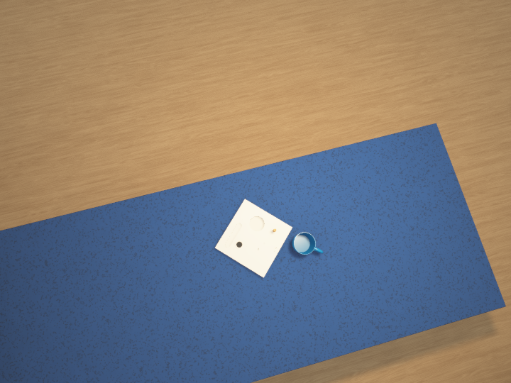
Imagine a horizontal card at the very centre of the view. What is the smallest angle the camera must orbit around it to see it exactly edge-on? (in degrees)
80°.

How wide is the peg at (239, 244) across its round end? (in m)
0.021 meters.

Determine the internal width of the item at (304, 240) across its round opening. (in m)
0.072 meters.

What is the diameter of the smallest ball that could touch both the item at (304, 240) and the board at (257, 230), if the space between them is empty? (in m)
0.023 meters.

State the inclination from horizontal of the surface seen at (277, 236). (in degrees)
0°.

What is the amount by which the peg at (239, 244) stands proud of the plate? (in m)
0.006 meters.

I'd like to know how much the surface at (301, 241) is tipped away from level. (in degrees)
0°.

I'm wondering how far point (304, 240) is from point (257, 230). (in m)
0.176 meters.

